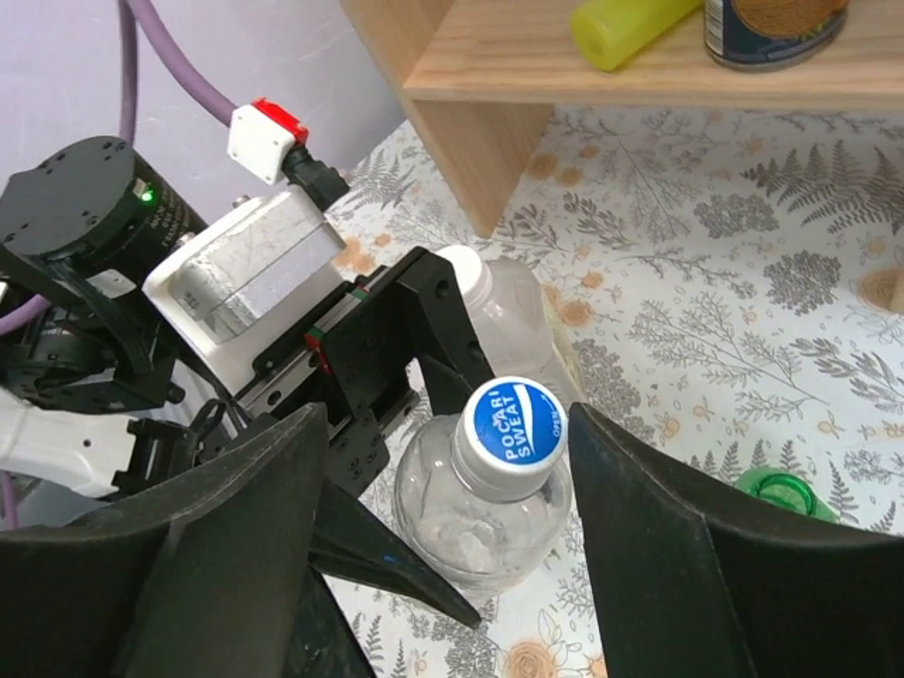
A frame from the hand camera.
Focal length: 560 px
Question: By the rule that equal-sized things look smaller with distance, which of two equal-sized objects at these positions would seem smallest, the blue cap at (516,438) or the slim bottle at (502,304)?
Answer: the slim bottle

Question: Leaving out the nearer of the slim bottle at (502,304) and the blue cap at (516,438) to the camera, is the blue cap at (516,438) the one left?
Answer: no

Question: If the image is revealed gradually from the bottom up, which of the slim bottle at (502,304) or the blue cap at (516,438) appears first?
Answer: the blue cap

